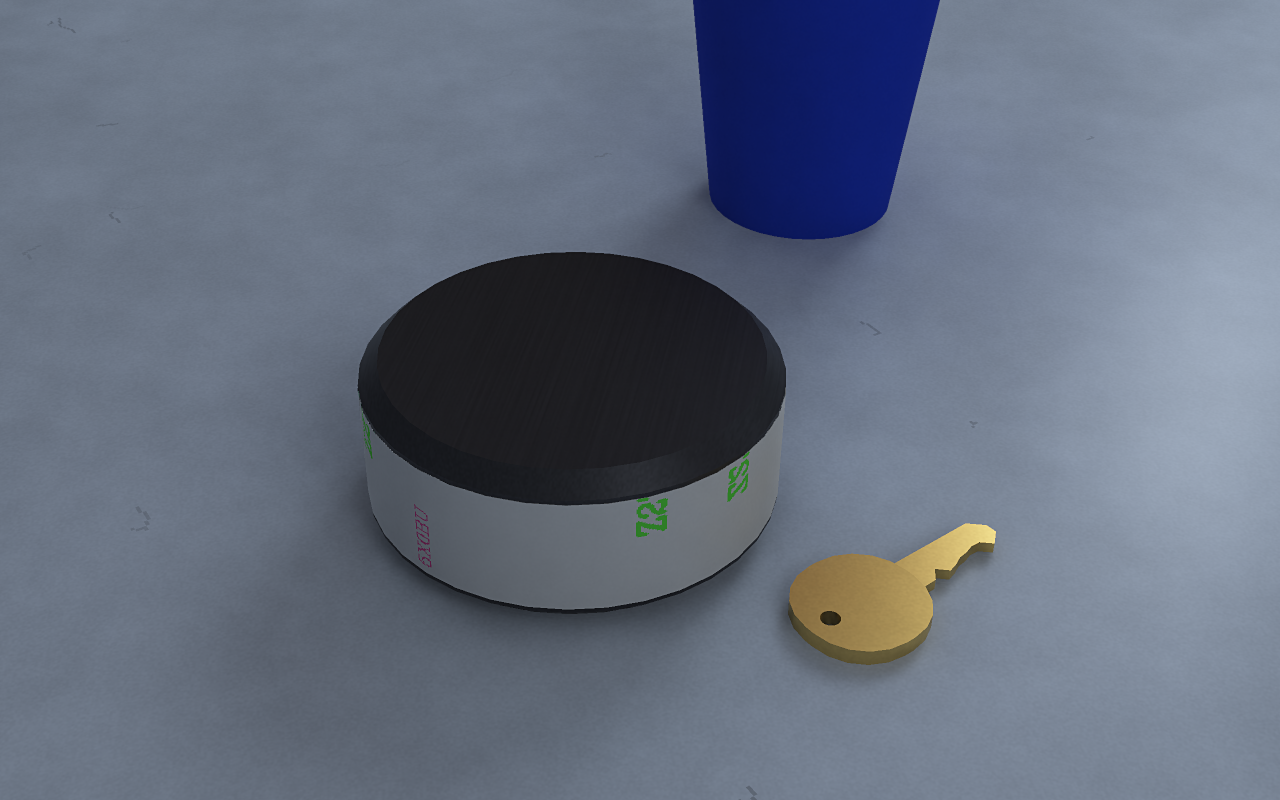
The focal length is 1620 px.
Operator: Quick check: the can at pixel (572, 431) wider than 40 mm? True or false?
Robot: True
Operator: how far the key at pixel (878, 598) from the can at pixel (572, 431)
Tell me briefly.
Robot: Best guess: 67 mm.
